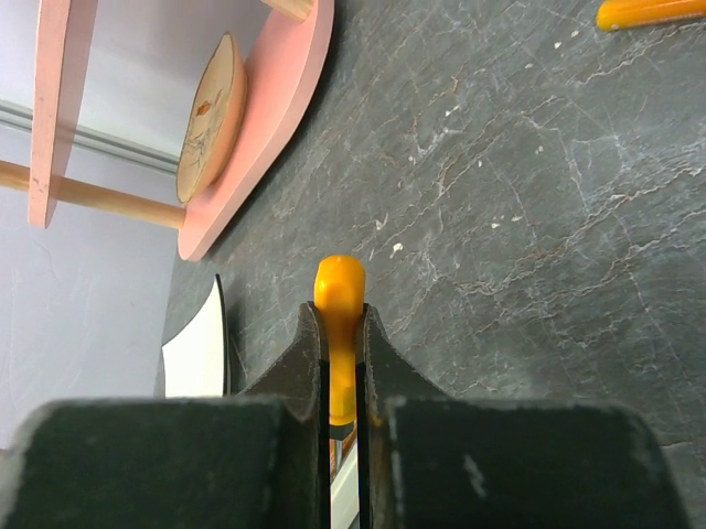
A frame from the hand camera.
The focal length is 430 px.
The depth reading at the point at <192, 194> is 47.0 cm.
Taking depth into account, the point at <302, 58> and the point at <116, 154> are 61.6 cm apart.
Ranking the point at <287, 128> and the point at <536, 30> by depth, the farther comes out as the point at <287, 128>.
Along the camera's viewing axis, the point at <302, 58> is 33.8 cm out.
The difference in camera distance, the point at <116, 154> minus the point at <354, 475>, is 60.7 cm.
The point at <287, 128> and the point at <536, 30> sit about 21.9 cm from each other.
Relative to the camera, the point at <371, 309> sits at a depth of 14.3 cm.
